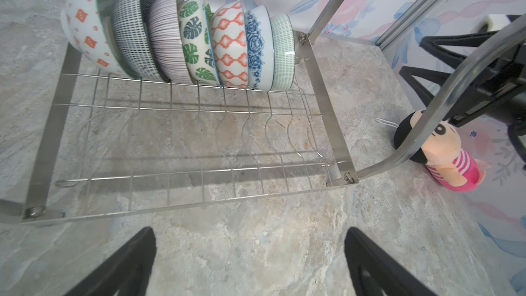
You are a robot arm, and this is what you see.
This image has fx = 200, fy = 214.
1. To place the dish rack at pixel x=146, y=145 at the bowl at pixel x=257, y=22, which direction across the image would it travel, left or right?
Right
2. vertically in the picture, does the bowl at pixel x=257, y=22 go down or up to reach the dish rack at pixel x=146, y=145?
Down
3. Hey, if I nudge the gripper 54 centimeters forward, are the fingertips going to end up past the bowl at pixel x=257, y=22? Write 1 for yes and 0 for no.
1
